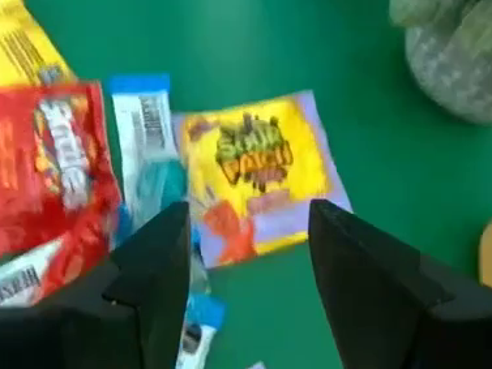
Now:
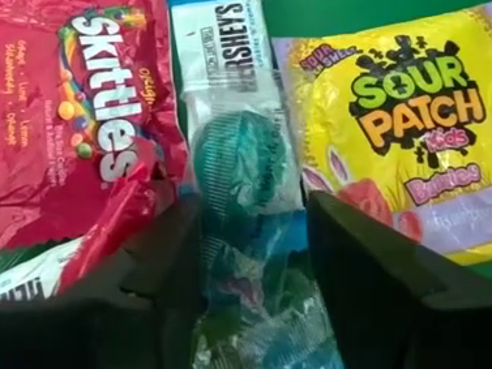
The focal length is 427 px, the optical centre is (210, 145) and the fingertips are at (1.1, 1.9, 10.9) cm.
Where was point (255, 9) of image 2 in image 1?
[164, 99]
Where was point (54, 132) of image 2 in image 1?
[33, 178]
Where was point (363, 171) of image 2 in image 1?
[223, 195]
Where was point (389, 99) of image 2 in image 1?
[238, 151]
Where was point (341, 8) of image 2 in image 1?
[213, 91]
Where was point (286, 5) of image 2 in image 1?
[180, 87]
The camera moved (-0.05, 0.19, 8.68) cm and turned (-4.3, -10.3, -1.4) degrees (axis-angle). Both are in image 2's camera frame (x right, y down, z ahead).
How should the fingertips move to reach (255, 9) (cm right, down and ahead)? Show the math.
Match in image 1: (164, 99)
Lens distortion: small
Corrected for the turn = (164, 99) rotated by (4.3, 10.3, 1.4) degrees = (242, 66)
Shift in y = 66 - 9 = 57 px
Pixels from centre = 66 - 145 = -79 px
Depth = (focal length * move down - pixels from centre * move ahead) / shift = (427 * 0.19 - (-79) * 8.68) / 57 = (81.13 - (-685.72)) / 57 = 766.85 / 57 = 13.5 cm
Right of the camera = (x - centre x) * depth / focal length = (255 - 210) * 13.5 / 427 = 1.4 cm
Down from the camera = (y - centre y) * depth / focal length = (9 - 145) * 13.5 / 427 = -4.3 cm
Offset = (right, down, depth) - fingertips = (1.4, -4.3, 13.5) - (1.1, 1.9, 10.9) = (0.3, -6.2, 2.6) cm
Would closing now pinch that exact spot? no
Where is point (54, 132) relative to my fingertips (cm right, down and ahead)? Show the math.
Match in image 1: (33, 178)
Lens distortion: small
Corrected for the turn = (33, 178) rotated by (4.3, 10.3, 1.4) degrees = (118, 142)
Shift in x = 118 - 54 = 64 px
Pixels from centre = 118 - 210 = -92 px
Depth = (focal length * move right - pixels from centre * move ahead) / shift = (427 * (-0.05) - (-92) * 8.68) / 64 = (-21.35 - (-798.56)) / 64 = 777.21 / 64 = 12.1 cm
Right of the camera = (x - centre x) * depth / focal length = (54 - 210) * 12.1 / 427 = -4.4 cm
Down from the camera = (y - centre y) * depth / focal length = (132 - 145) * 12.1 / 427 = -0.4 cm
Offset = (right, down, depth) - fingertips = (-4.4, -0.4, 12.1) - (1.1, 1.9, 10.9) = (-5.5, -2.3, 1.2) cm
Would closing now pinch that exact spot? no
